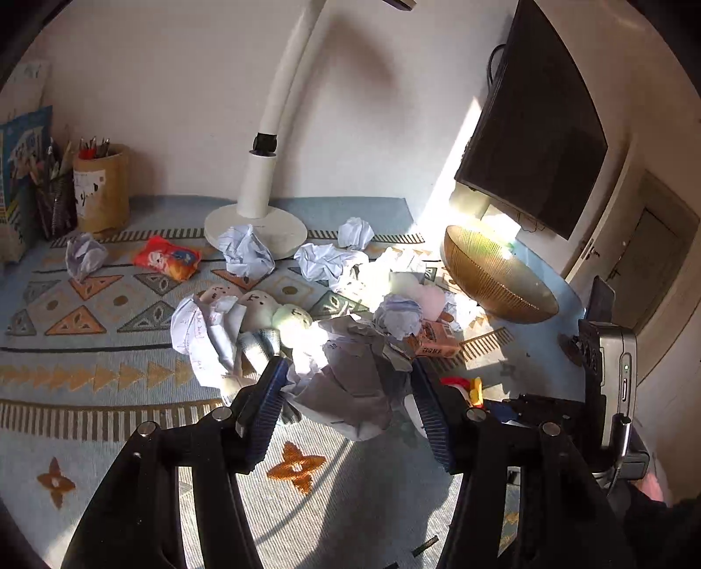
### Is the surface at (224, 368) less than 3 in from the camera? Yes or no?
No.

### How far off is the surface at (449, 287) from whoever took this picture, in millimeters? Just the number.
441

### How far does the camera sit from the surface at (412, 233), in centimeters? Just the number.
55.5

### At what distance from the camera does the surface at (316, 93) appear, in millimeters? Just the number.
352

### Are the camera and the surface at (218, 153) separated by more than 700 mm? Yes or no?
No.

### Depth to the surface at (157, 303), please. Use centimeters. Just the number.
22.4

